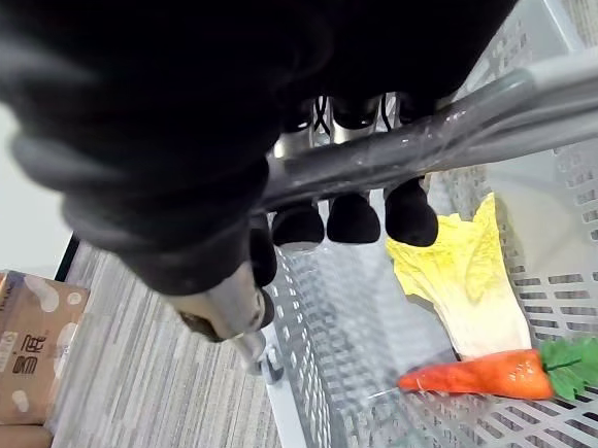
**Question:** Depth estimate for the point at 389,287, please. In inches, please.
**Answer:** approximately 15.7 in

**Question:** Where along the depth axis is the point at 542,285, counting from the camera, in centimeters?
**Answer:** approximately 30.4 cm

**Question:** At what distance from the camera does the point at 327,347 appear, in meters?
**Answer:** approximately 0.385 m

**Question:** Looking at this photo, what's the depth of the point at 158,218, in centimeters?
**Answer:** approximately 5.5 cm

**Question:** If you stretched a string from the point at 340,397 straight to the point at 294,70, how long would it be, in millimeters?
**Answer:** approximately 386 mm

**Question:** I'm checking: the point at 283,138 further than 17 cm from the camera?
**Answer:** no

